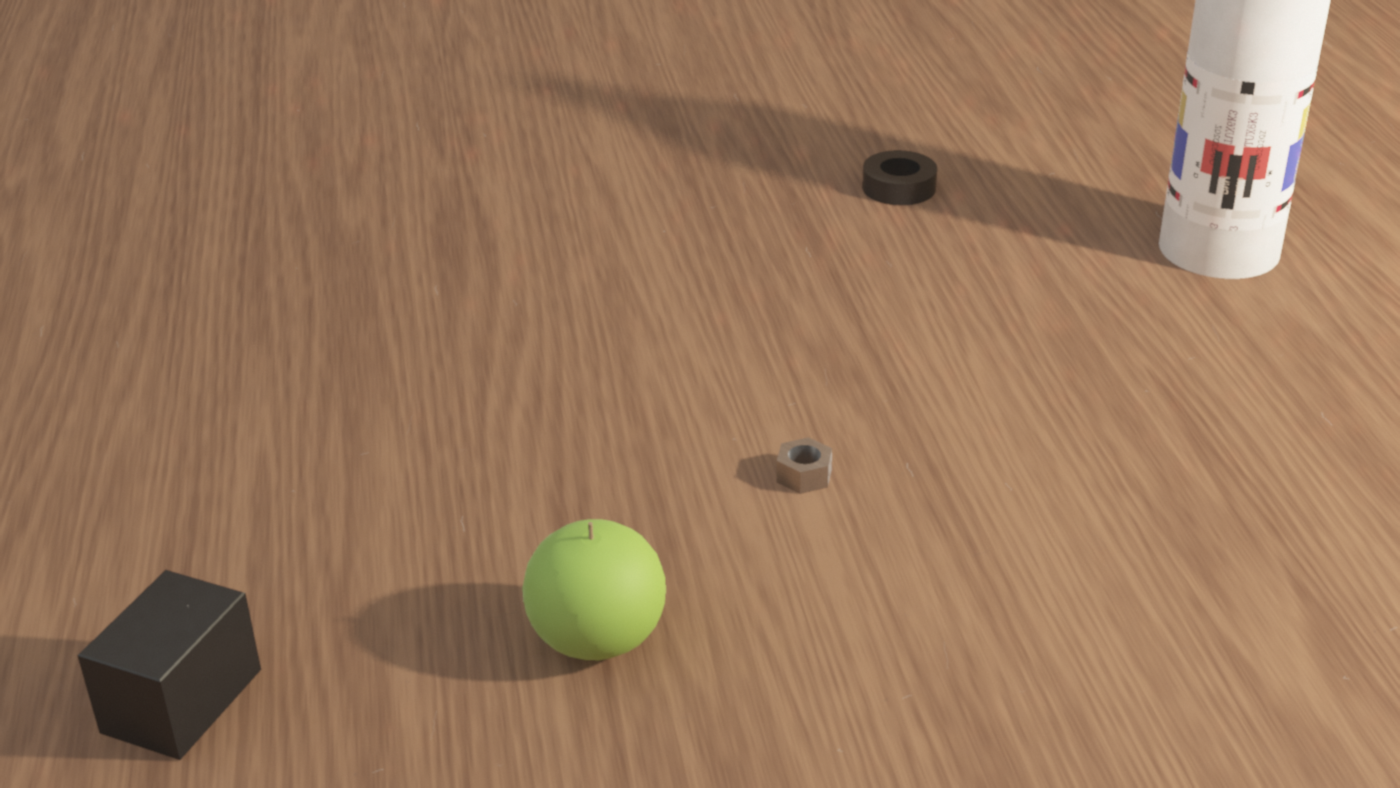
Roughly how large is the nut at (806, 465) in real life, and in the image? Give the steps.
Real size ≈ 3.3 cm
Edge pixels: (777, 465), (831, 465)
Apparent size = 831 − 777 = 54 px
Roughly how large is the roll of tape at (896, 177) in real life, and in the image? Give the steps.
Real size ≈ 5.7 cm
Edge pixels: (863, 175), (936, 180)
Apparent size = √((936 − 863)² + (180 − 175)²) = 73 px
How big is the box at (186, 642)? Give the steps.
Real size ≈ 9.8 cm
Edge pixels: (105, 734), (233, 590)
Apparent size = √((233 − 105)² + (734 − 590)²) = 193 px
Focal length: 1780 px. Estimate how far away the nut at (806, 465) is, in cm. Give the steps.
Distance = focal length × real size ÷ apparent size = 1780 × 3.3 ÷ 54 = 108.8 cm
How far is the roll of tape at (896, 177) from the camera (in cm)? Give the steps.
Distance = focal length × real size ÷ apparent size = 1780 × 5.7 ÷ 73 = 139.0 cm
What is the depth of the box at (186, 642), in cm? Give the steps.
Distance = focal length × real size ÷ apparent size = 1780 × 9.8 ÷ 193 = 90.4 cm
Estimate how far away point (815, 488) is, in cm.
109.6
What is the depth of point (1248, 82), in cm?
121.5
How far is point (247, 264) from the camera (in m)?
1.34
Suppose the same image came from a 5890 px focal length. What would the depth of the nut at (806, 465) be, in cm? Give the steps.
Distance = focal length × real size ÷ apparent size = 5890 × 3.3 ÷ 54 = 359.9 cm
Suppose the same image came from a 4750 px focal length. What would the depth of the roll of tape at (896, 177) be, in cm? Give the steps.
Distance = focal length × real size ÷ apparent size = 4750 × 5.7 ÷ 73 = 370.9 cm
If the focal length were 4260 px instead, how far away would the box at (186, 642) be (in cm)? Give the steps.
Distance = focal length × real size ÷ apparent size = 4260 × 9.8 ÷ 193 = 216.3 cm
